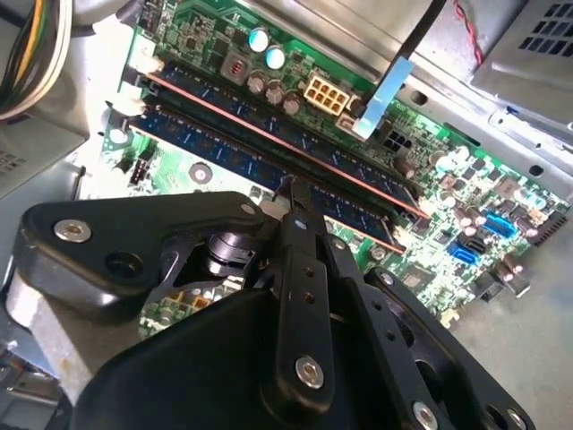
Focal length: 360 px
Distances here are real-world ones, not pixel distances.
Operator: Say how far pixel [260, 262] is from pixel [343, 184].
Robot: Somewhere around 8.7 centimeters.
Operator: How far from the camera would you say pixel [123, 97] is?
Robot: 15.3 centimeters, roughly.
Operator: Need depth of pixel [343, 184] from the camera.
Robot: About 18.4 centimeters from the camera.
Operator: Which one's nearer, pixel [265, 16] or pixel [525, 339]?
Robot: That would be pixel [265, 16].
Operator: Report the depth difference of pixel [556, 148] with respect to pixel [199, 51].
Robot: Roughly 4.1 centimeters farther from the camera.
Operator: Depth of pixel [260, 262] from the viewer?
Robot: Somewhere near 11.1 centimeters.
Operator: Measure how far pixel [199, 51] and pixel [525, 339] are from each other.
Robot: Roughly 22.8 centimeters in a straight line.
